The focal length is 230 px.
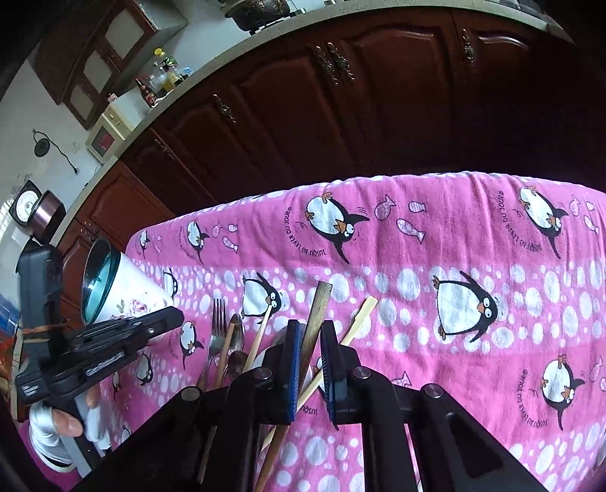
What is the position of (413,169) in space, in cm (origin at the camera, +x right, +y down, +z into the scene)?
(41.8, -38.4, 77.7)

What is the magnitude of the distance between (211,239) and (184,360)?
155mm

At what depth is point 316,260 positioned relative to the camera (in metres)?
0.213

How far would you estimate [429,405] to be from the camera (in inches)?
2.26

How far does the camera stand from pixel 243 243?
252mm

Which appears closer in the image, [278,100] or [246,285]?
[246,285]

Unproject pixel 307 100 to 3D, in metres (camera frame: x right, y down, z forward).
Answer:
(0.006, -0.555, 0.626)

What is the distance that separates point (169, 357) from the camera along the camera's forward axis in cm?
25.8

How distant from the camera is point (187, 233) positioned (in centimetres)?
30.1

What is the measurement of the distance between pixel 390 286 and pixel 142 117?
1659mm

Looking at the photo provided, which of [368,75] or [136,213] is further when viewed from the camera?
[136,213]

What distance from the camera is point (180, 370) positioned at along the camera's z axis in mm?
239

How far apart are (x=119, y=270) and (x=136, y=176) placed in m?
1.227

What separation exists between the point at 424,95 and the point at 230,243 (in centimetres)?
73.1

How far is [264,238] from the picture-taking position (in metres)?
0.236

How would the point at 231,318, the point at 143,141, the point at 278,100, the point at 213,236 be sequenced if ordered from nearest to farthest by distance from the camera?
the point at 231,318 < the point at 213,236 < the point at 278,100 < the point at 143,141

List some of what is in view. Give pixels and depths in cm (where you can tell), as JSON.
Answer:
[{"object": "pale chopstick", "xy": [360, 316], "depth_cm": 18.5}, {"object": "spoon", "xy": [237, 333], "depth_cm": 22.9}, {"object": "brown wooden stick", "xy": [322, 299]}, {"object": "white flowered cup", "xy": [140, 291], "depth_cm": 25.2}, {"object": "fork", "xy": [217, 322], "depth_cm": 25.2}]

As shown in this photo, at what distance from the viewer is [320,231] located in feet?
0.674
